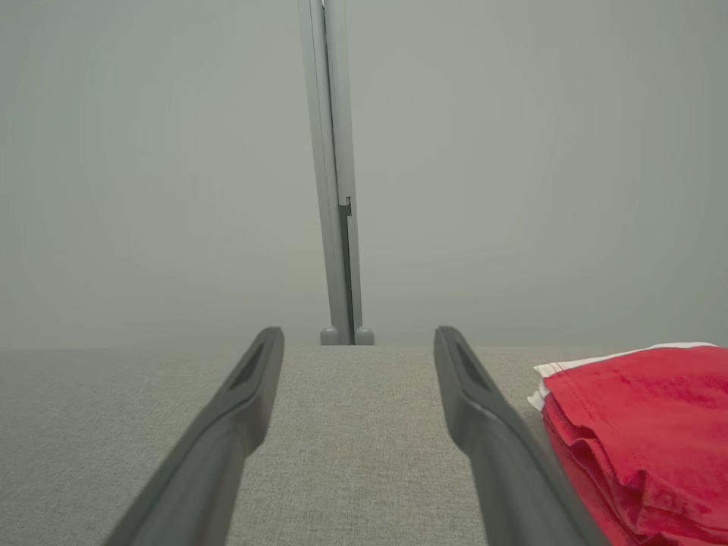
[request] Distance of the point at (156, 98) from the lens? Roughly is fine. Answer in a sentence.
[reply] Its depth is about 69 cm.
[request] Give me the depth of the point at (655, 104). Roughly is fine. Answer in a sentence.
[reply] The depth is 61 cm.
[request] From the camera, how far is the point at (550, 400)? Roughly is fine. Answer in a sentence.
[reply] It's 26 cm away.
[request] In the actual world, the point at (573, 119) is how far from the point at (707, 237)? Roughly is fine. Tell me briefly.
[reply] Looks like 32 cm.
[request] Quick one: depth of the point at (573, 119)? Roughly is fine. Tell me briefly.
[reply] Close to 63 cm.
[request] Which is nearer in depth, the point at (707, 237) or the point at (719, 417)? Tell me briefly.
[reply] the point at (719, 417)
